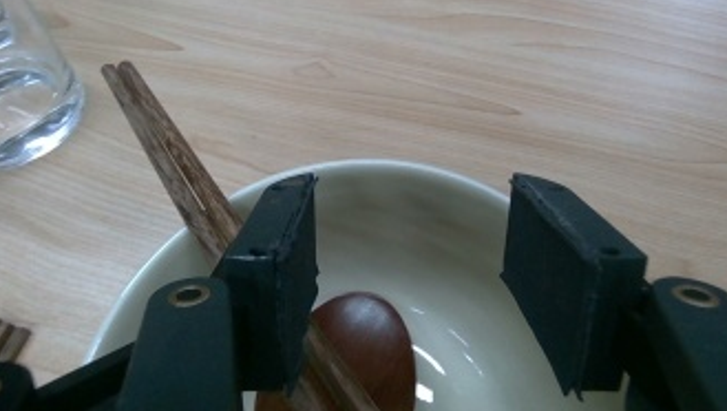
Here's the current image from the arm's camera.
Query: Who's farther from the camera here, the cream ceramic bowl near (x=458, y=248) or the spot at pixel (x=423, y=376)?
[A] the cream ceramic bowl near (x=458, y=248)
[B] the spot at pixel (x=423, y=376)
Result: B
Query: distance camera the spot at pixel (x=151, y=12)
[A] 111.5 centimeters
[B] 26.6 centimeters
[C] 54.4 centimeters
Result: B
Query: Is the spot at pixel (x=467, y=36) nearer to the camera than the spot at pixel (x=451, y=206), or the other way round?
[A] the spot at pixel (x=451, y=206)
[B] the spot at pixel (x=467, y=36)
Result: A
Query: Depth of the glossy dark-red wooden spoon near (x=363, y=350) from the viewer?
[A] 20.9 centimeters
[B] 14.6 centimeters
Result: B
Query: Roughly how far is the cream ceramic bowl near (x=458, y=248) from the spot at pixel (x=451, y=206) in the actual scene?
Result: 1.2 centimeters
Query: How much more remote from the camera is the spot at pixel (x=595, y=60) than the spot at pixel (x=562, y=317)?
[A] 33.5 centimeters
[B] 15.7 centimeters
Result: B
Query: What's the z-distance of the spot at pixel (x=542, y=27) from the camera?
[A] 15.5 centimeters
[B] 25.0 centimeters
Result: B
